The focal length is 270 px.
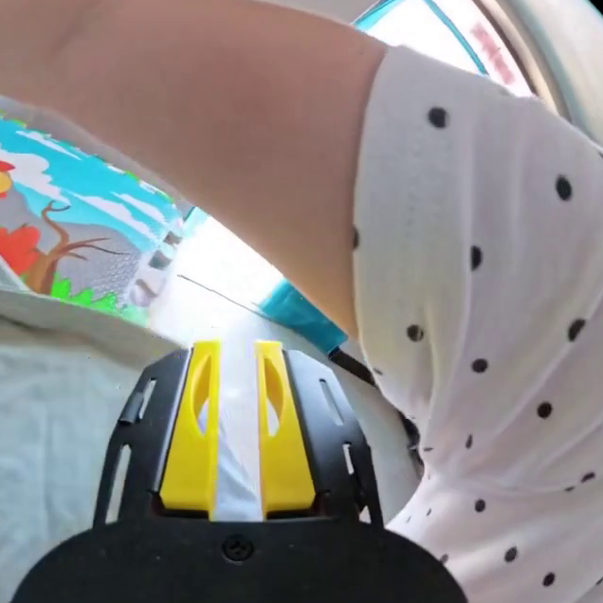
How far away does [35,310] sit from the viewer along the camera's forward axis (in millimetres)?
156

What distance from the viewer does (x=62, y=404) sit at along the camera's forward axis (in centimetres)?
14.6

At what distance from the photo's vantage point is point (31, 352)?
0.14 m

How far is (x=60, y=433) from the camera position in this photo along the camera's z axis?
0.444 ft

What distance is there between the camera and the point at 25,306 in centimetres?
14.9

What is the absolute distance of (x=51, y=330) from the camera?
6.49 inches

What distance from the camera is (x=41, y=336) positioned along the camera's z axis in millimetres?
153

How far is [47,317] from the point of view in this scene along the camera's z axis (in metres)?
0.17

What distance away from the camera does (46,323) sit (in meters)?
0.16
